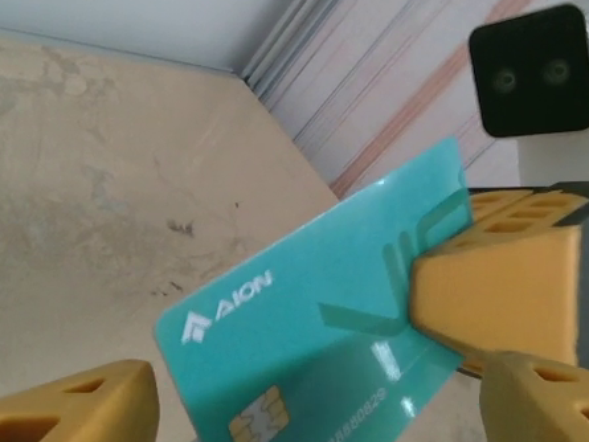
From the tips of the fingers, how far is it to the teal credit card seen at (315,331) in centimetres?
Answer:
About 0.8 cm.
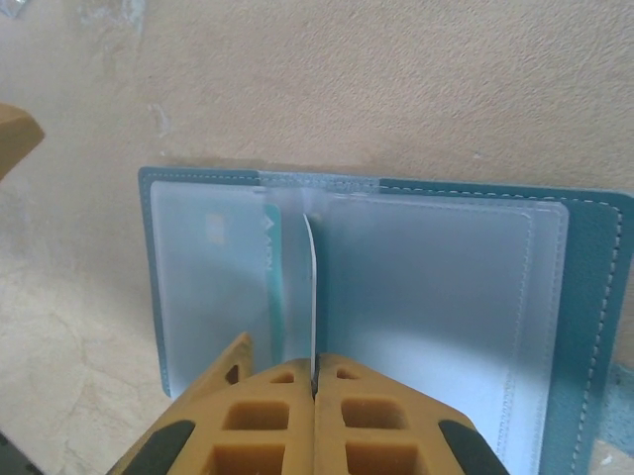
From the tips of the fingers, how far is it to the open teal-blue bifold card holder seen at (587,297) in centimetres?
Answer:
About 6.5 cm.
